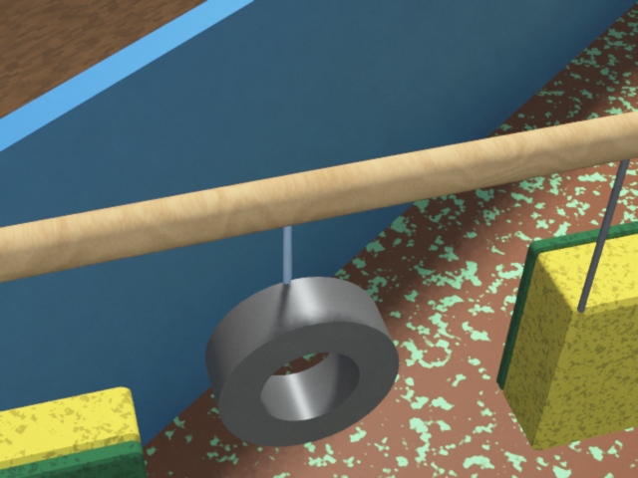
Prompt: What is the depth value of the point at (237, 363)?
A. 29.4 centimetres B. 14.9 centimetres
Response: A.

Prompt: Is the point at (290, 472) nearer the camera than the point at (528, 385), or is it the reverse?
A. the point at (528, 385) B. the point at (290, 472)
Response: A.

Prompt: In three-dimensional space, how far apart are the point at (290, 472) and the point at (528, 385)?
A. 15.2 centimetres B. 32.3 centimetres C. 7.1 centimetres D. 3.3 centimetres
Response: B.

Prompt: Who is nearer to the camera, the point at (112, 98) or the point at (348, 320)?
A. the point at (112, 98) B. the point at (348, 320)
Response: B.

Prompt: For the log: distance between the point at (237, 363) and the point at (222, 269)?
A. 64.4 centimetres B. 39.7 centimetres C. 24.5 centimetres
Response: B.

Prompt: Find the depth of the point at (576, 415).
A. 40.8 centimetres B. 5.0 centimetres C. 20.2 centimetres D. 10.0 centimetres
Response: A.

